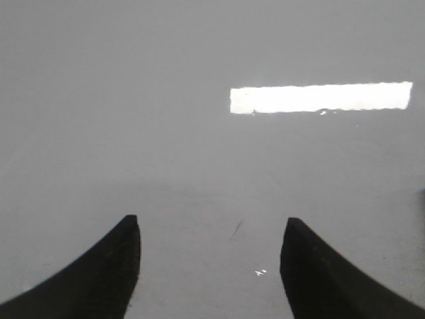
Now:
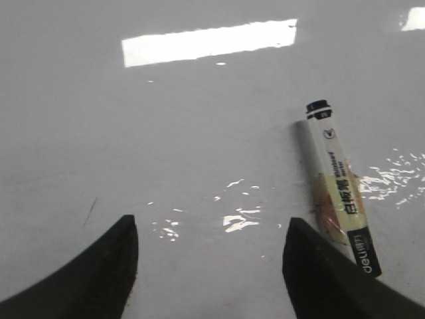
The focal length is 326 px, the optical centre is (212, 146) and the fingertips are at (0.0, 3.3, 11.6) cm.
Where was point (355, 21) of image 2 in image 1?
out of view
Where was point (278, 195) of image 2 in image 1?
[403, 255]
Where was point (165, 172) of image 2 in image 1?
[300, 209]
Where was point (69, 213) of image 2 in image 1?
[221, 226]
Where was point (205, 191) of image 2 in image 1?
[332, 234]
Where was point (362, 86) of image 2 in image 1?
out of view
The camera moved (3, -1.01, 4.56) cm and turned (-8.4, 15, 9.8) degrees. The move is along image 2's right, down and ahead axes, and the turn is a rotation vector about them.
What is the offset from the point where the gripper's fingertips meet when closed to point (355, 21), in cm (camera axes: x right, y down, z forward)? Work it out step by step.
Match in image 1: out of view, so can't triangulate
Depth by eye ≈ 23.1 cm
Right of the camera ≈ 10.0 cm
Down from the camera ≈ -8.7 cm
From the fingertips = (right, down, depth) − fingertips = (10.0, -8.7, 23.1) − (0.0, 3.3, 11.6) = (10.0, -12.0, 11.5) cm
Is that point where the fingertips would close? no
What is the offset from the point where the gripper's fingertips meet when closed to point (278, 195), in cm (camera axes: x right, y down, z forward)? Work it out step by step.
Match in image 1: (403, 255)
Lens distortion: small, but there's too little parallax to triangulate reliably
Depth by eye ≈ 20.1 cm
Right of the camera = (x − centre x) × depth / focal length = (278 − 212) × 20.1 / 326 = 4.1 cm
Down from the camera = (y − centre y) × depth / focal length = (195 − 146) × 20.1 / 326 = 3.0 cm
From the fingertips = (right, down, depth) − fingertips = (4.1, 3.0, 20.1) − (0.0, 3.3, 11.6) = (4.1, -0.3, 8.5) cm
Is that point where the fingertips would close? no
